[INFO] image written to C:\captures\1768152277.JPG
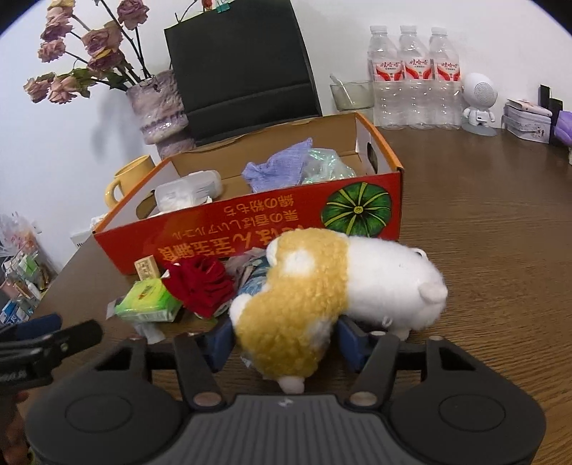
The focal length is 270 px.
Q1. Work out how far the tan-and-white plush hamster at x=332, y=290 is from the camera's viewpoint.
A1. 13.3 cm

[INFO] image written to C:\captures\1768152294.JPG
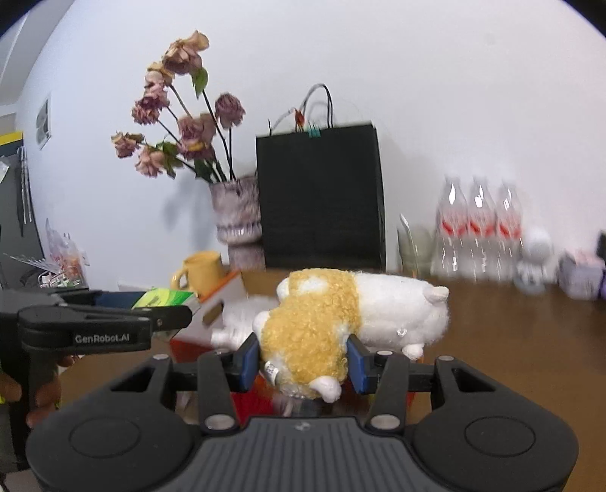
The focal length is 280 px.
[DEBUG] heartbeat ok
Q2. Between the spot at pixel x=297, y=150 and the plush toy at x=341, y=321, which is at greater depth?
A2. the spot at pixel x=297, y=150

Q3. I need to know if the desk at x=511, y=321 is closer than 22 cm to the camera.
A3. no

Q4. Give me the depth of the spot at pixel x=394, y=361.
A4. 8.8 cm

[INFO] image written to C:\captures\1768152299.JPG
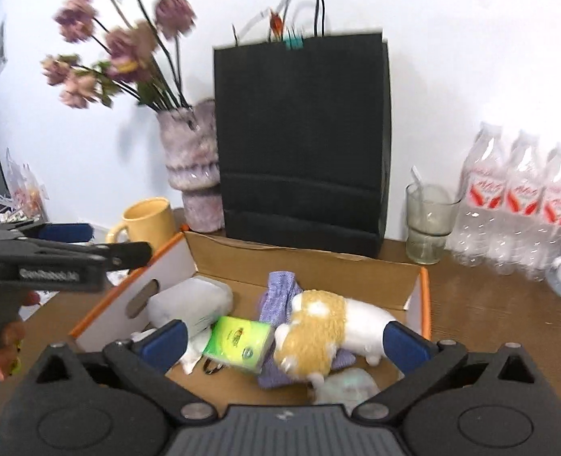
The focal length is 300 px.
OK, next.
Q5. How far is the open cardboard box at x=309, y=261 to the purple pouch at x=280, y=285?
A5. 4.8 cm

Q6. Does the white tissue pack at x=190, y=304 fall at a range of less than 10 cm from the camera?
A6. no

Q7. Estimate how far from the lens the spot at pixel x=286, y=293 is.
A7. 33.8 cm

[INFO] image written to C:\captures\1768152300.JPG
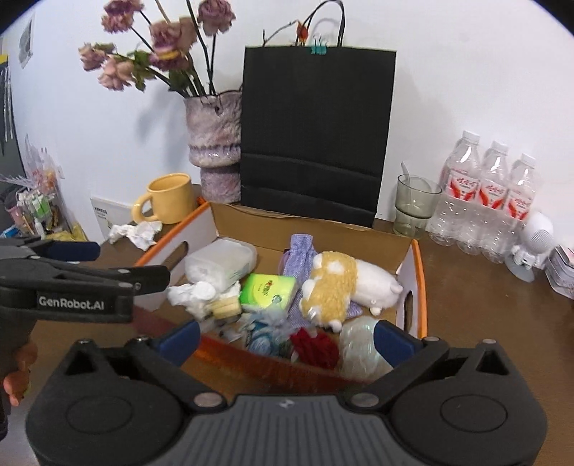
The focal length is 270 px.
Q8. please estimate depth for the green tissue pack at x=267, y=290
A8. 31.9 cm

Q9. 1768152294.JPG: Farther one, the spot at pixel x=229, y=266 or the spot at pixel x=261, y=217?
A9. the spot at pixel x=229, y=266

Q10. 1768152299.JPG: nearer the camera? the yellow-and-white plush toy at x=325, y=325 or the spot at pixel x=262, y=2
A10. the yellow-and-white plush toy at x=325, y=325

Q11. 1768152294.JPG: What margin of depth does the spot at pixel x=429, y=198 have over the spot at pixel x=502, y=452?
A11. 51.4 cm

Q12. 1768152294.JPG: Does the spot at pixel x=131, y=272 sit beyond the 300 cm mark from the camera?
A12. no

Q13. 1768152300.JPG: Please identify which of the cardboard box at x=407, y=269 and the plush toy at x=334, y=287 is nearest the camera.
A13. the plush toy

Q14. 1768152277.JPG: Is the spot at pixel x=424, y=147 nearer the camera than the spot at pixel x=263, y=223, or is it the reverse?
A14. the spot at pixel x=263, y=223

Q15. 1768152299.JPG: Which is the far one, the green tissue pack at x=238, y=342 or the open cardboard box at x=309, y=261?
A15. the open cardboard box

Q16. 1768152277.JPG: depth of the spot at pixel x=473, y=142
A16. 37.0 cm

